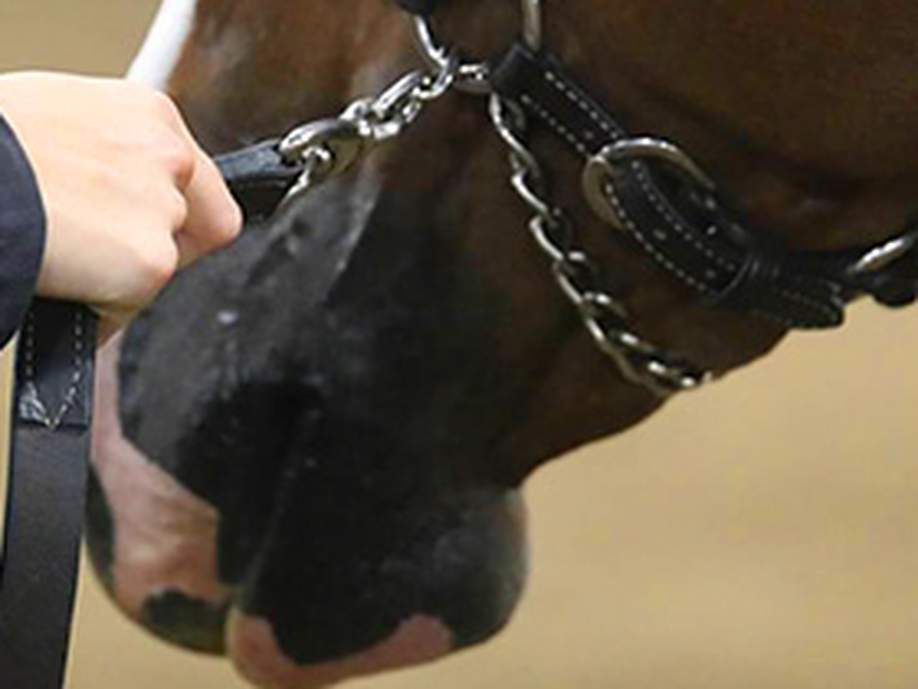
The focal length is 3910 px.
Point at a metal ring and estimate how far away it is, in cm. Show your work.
Location: (640, 155)
Endpoints: (581, 188), (696, 162)
Apparent size = √((696 - 581)² + (188 - 162)²) = 118 px
Actual size ≈ 4.9 cm
Depth = focal length · actual size / apparent size = 3910 · 4.9 / 118 = 162.4 cm
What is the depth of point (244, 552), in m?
1.736
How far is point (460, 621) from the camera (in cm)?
172.4
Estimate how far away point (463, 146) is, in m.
1.650
